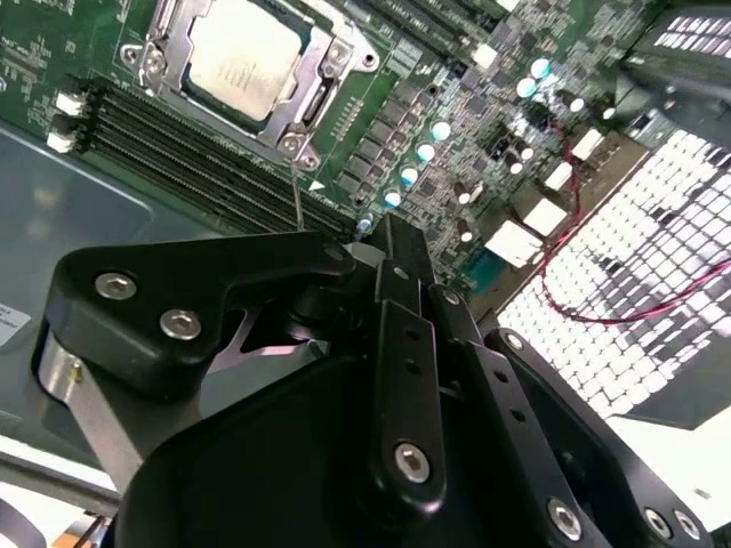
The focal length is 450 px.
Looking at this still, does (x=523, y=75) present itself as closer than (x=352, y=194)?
Yes

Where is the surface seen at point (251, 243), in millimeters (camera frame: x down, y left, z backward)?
(-6, 26, -103)

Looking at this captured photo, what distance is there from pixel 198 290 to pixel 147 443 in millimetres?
28

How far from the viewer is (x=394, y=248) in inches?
5.45

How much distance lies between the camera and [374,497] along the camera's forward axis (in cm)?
6.1

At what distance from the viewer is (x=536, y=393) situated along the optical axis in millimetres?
107

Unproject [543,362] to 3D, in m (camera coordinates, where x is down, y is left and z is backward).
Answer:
(0.024, -0.046, -0.117)

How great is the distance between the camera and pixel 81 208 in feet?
0.695

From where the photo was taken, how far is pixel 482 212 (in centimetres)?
23.9

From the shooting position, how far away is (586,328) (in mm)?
167

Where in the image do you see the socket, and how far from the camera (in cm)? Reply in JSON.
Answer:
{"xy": [247, 63], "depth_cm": 19.9}

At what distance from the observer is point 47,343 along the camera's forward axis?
0.076 m

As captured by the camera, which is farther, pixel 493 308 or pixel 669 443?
pixel 669 443

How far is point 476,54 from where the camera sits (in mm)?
185

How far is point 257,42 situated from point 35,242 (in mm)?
125

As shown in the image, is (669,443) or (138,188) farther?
(669,443)

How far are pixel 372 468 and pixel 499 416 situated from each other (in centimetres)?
3.1

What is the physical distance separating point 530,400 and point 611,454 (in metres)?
0.020
